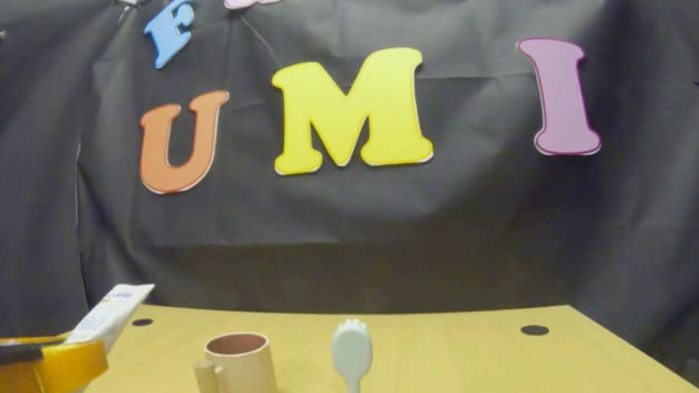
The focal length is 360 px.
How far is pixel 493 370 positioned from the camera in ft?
1.26

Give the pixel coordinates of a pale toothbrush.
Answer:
(352, 362)

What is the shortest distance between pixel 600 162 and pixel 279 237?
713 mm

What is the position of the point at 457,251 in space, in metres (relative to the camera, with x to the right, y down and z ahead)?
(0.219, 0.122, 0.682)

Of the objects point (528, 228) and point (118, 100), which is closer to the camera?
point (528, 228)

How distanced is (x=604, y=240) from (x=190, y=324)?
0.91 metres

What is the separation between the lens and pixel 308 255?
0.75 meters

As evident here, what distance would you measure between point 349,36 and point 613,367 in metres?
0.93

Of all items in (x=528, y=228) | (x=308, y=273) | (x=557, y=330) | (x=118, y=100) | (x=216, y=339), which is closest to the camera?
(x=216, y=339)

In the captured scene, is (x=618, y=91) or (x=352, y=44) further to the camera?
(x=352, y=44)

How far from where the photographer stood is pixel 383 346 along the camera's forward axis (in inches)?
20.21

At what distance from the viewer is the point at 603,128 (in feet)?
1.90

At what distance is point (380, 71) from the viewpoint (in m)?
0.76

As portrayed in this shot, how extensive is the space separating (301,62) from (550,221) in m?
0.71

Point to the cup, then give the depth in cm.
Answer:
[238, 377], 29.9 cm

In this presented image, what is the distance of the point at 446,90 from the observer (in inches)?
27.85

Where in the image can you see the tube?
[109,318]

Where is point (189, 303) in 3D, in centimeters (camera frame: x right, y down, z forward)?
(-41.9, 29.7, 80.8)

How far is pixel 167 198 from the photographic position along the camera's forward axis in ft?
2.85

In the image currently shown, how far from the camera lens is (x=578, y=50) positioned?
59.2 cm
